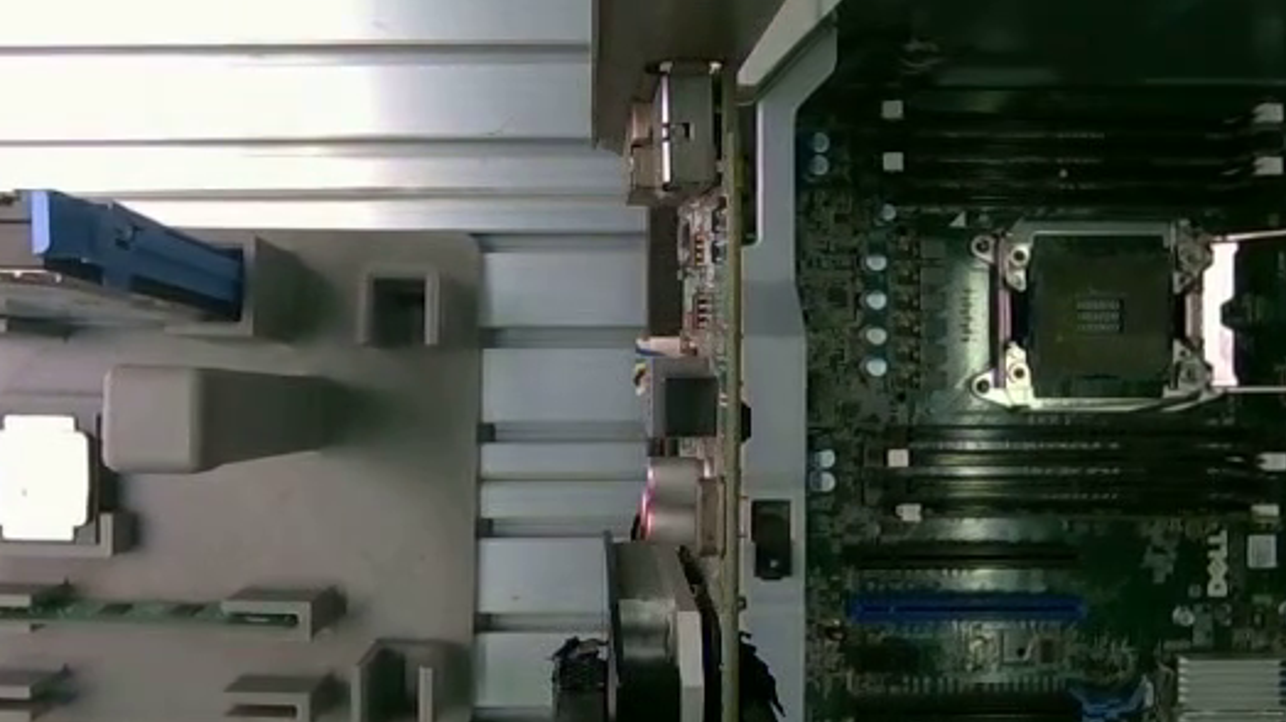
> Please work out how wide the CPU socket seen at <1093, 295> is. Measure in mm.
About 81 millimetres.
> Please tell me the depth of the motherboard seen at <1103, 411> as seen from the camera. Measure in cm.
Maybe 38.2 centimetres.
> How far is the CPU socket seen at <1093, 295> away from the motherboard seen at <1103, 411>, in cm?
Close to 4.6 centimetres.
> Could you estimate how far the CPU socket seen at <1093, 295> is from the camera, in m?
Roughly 0.382 metres.
